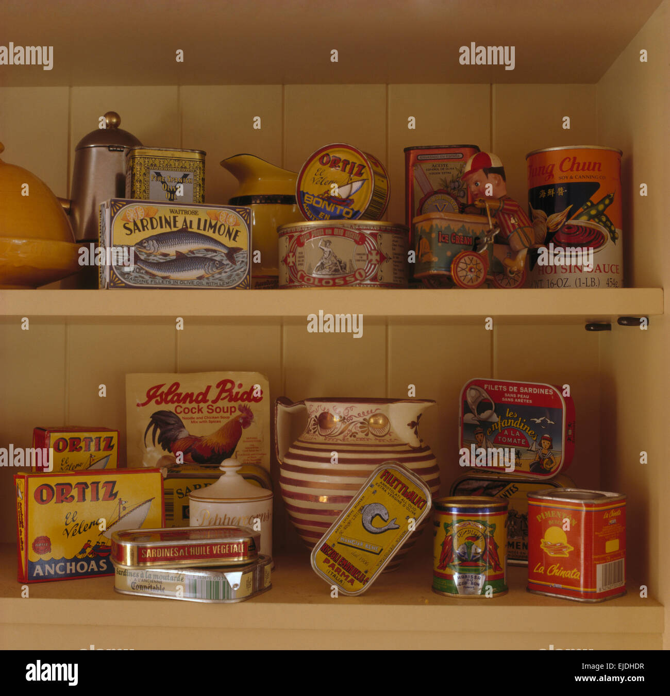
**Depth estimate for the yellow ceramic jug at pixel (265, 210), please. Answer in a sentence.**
The depth of the yellow ceramic jug at pixel (265, 210) is 907 millimeters.

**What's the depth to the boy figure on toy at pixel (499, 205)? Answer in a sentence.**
The scene depth at the boy figure on toy at pixel (499, 205) is 848 millimeters.

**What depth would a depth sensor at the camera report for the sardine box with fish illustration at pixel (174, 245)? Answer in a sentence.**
From the lens, the sardine box with fish illustration at pixel (174, 245) is about 836 millimeters away.

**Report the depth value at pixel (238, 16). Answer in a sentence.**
In camera coordinates, pixel (238, 16) has a depth of 834 millimeters.

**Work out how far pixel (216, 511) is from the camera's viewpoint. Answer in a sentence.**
Measured from the camera, pixel (216, 511) is 856 millimeters away.

